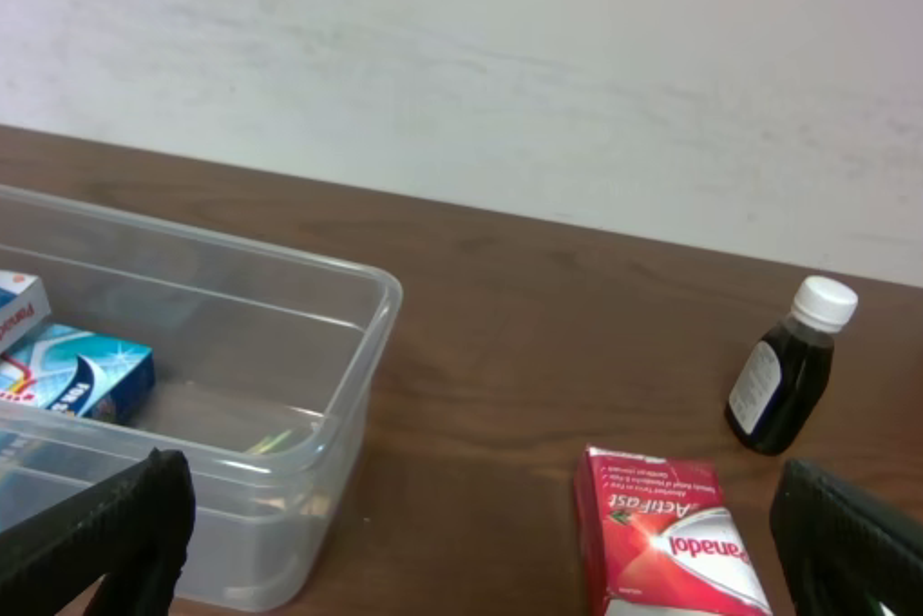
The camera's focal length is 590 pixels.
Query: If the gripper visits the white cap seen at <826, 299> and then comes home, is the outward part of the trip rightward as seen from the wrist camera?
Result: yes
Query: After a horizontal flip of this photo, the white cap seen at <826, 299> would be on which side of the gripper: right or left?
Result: left
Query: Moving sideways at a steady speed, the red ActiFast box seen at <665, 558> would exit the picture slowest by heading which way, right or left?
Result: left
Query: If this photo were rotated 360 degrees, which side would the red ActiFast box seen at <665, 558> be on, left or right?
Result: right
